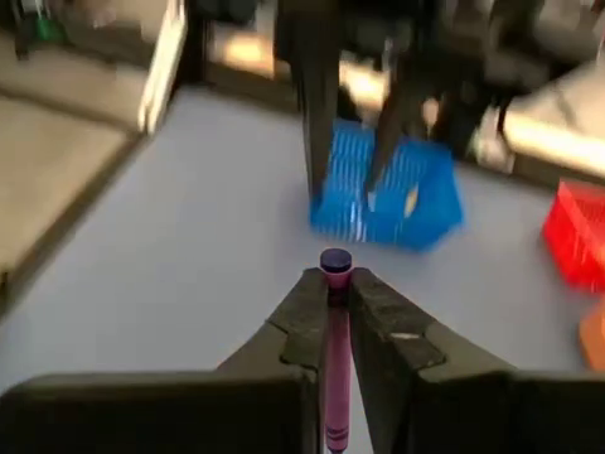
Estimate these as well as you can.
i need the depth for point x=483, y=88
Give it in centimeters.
21.6
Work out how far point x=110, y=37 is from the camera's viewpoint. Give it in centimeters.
54.7
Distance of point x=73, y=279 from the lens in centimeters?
31.8
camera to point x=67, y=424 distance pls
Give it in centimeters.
3.5
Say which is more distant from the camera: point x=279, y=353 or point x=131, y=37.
point x=131, y=37
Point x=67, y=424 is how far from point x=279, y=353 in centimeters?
3.4
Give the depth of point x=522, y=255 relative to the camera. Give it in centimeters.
45.7
